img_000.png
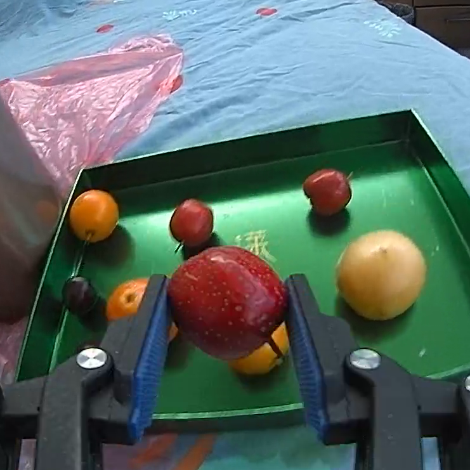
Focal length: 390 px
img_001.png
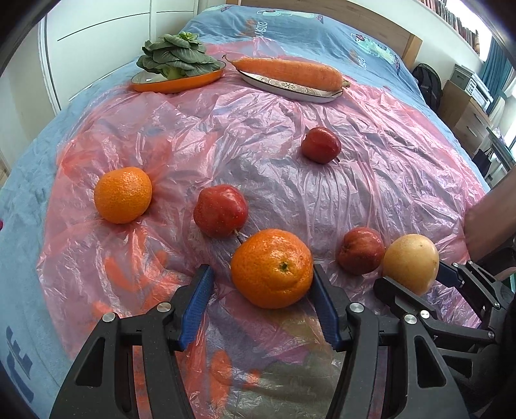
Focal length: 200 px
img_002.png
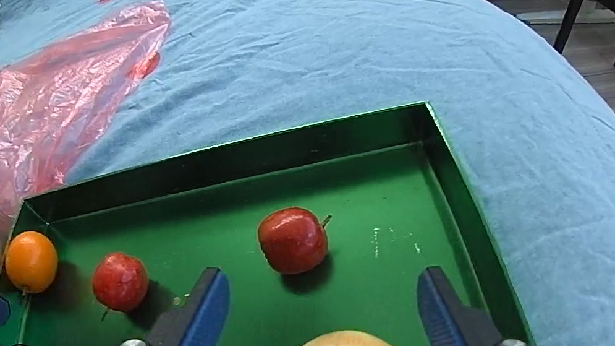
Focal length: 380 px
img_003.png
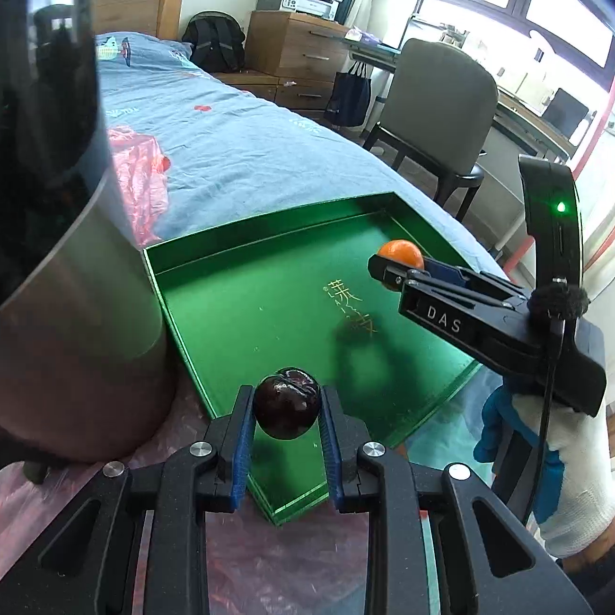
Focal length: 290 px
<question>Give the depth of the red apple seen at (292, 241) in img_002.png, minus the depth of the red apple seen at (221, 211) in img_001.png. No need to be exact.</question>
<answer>70 mm</answer>
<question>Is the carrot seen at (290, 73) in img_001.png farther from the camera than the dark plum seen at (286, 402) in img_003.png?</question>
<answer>yes</answer>
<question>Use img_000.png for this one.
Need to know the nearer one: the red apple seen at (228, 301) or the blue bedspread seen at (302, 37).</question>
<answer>the red apple</answer>
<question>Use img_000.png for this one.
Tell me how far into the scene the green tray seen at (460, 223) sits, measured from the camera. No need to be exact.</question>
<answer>about 235 mm</answer>
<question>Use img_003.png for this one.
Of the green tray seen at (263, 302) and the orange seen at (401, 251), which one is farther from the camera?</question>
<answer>the green tray</answer>
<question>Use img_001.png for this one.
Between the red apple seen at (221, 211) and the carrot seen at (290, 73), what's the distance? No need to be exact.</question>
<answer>about 271 mm</answer>
